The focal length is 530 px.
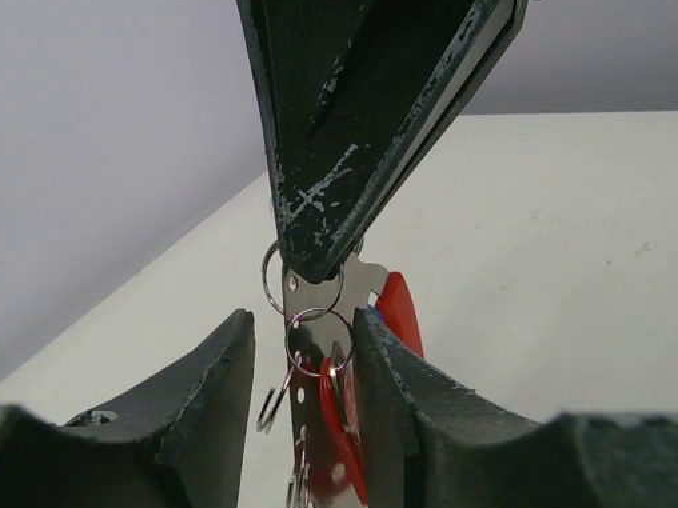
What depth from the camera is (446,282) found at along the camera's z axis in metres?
0.44

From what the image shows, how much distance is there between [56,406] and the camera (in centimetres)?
50.7

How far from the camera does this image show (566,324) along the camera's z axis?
14.34 inches

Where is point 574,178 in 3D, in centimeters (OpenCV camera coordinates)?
(21.4, -6.9, 49.0)

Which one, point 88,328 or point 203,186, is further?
point 203,186

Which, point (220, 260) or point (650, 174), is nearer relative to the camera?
point (650, 174)

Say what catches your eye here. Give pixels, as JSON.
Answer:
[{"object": "red band", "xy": [402, 310]}]

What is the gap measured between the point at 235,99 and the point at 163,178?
0.16 meters

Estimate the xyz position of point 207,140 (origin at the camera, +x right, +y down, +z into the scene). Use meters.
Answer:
(-0.191, -0.165, 0.749)

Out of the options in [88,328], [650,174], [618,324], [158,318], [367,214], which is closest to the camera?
[367,214]

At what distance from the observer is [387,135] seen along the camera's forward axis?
12.1 cm

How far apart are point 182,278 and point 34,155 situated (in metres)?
0.23

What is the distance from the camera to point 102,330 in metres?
0.59

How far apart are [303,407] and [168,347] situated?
0.42m

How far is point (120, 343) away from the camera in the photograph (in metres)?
0.56

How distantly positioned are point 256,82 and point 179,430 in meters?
0.09

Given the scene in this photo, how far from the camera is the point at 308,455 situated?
13.6 centimetres

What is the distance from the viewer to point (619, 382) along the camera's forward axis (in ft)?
1.04
